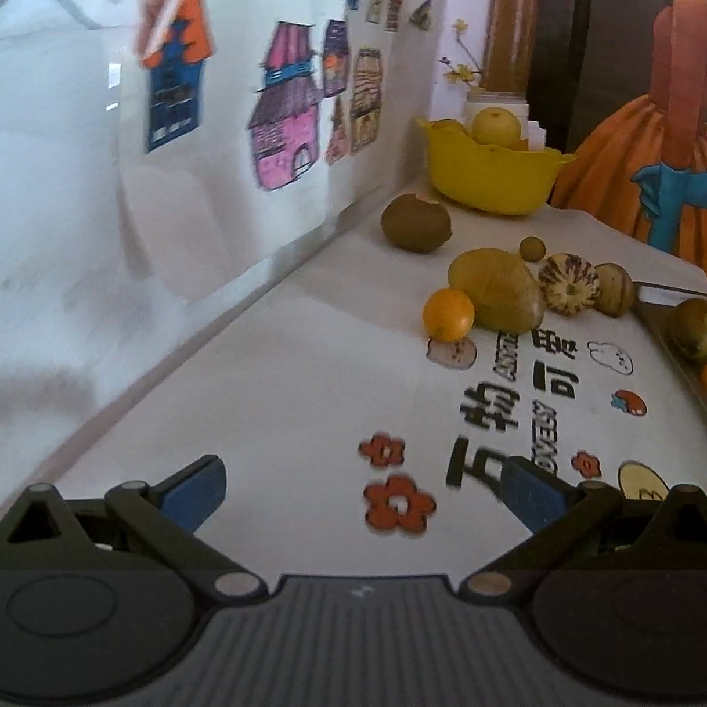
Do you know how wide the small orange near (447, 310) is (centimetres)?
3.4 centimetres

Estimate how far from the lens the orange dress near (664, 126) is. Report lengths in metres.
0.624 metres

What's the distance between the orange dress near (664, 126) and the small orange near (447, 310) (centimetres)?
80.1 centimetres

